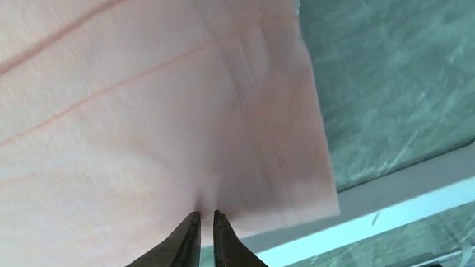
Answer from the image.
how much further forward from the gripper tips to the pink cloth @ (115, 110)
1.3 centimeters
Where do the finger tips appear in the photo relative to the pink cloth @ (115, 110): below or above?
Below
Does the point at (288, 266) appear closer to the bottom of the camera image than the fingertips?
Yes
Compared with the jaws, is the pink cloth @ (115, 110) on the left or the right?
Left
